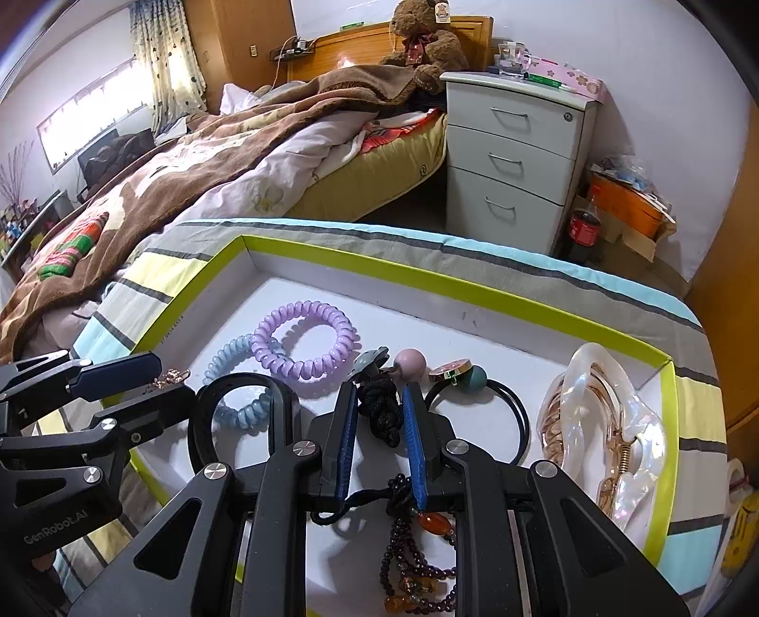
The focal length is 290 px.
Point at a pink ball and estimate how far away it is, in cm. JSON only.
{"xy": [409, 363], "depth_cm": 12.8}
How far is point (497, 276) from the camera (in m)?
0.176
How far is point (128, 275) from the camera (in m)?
0.241
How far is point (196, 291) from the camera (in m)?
0.164
